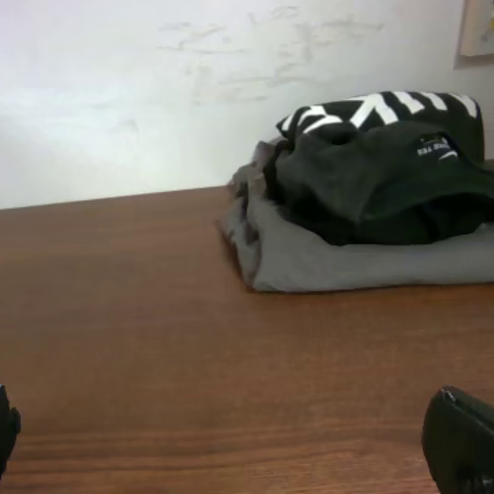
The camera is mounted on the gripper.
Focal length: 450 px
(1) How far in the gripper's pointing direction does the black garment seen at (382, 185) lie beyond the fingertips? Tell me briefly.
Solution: 30.7cm from the fingertips.
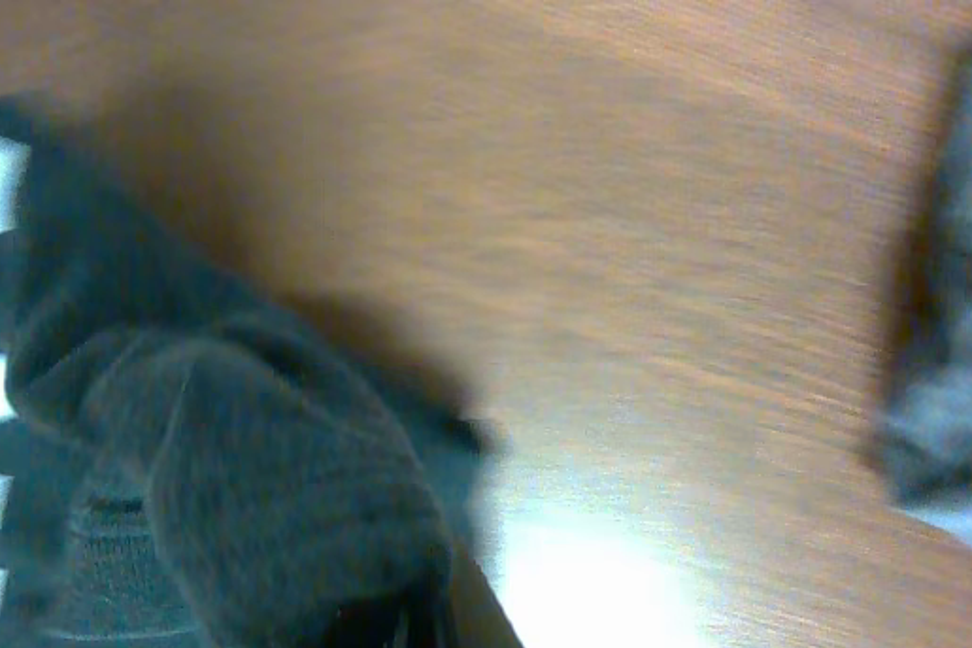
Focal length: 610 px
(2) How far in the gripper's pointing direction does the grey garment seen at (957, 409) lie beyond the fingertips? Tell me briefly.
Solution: 10.5cm from the fingertips.
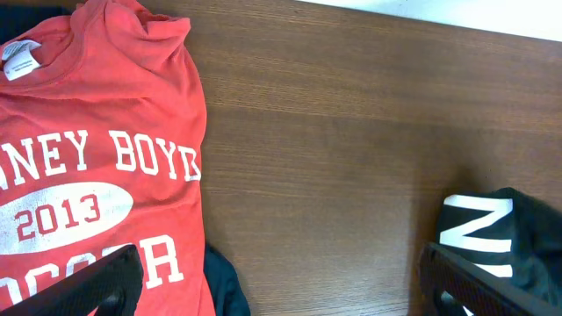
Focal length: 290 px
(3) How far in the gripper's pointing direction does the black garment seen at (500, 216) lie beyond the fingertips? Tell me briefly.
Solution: 20.0cm from the fingertips.
